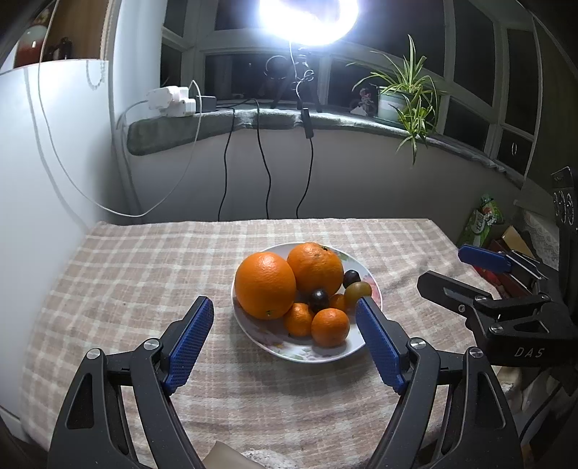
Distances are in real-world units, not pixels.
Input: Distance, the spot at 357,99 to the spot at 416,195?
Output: 76.9 centimetres
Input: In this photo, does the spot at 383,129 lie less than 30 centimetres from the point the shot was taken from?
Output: no
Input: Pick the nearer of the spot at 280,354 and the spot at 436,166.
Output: the spot at 280,354
